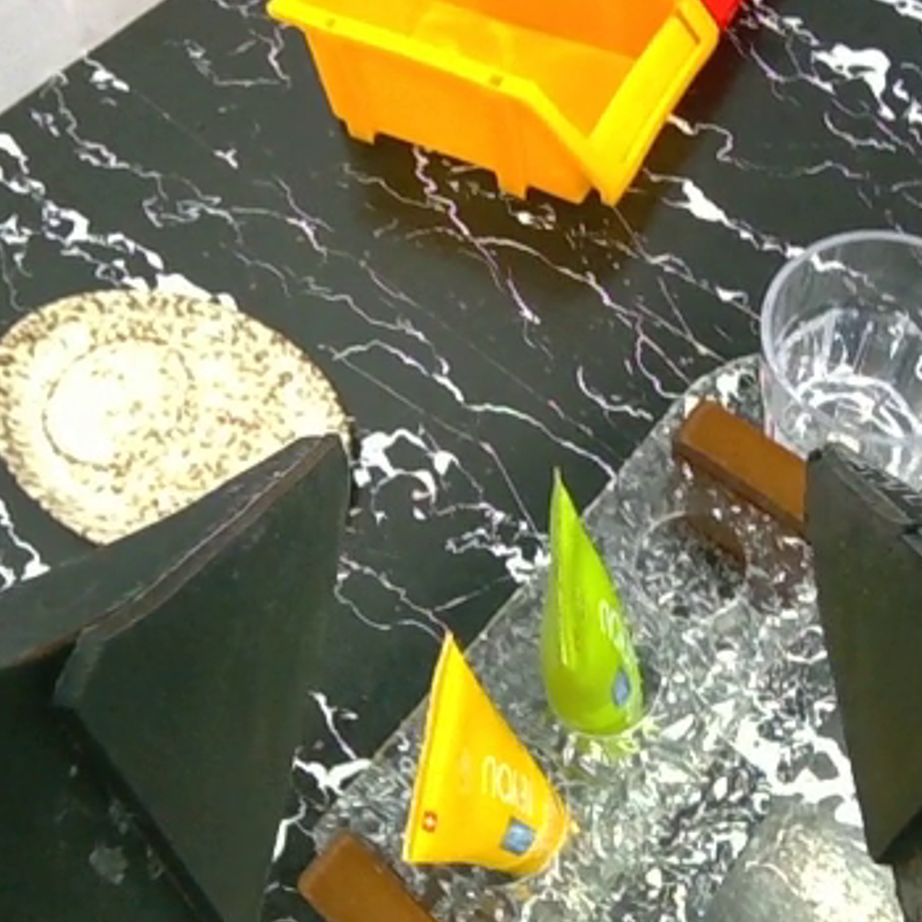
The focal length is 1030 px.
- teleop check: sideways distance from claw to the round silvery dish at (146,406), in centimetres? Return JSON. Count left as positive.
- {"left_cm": 19.1}
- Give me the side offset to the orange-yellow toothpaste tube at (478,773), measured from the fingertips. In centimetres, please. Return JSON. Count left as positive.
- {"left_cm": 2.3}
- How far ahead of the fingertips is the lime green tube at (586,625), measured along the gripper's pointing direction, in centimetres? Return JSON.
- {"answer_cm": 2.5}
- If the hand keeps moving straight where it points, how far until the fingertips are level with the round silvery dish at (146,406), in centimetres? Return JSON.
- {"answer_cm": 18.3}
